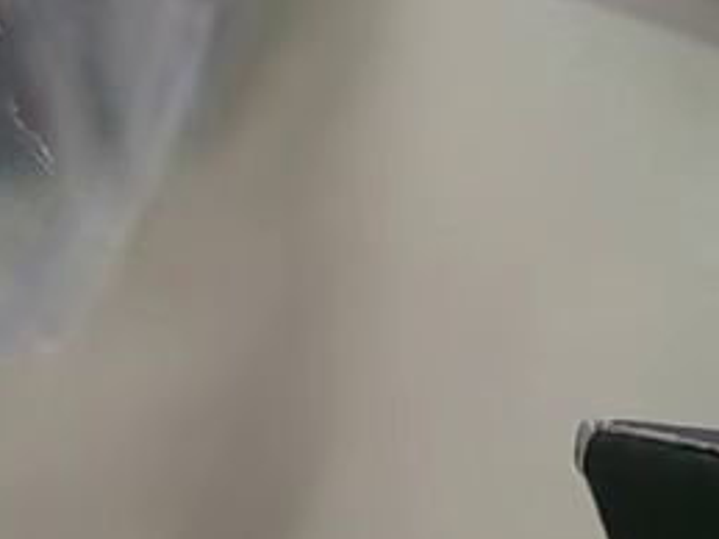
Q: Quick sanity check: point <273, 373> more than 8cm out from the camera? Write 1 for yes and 0 for no.
A: 1
Q: Say which is more distant from the camera: point <303, 445> or point <617, 532>.
A: Point <303, 445> is further.
Q: depth of point <653, 490>
A: I'd say 9.3cm.
Q: How far from the camera would you say point <254, 509> is?
A: Its depth is about 14.1cm.
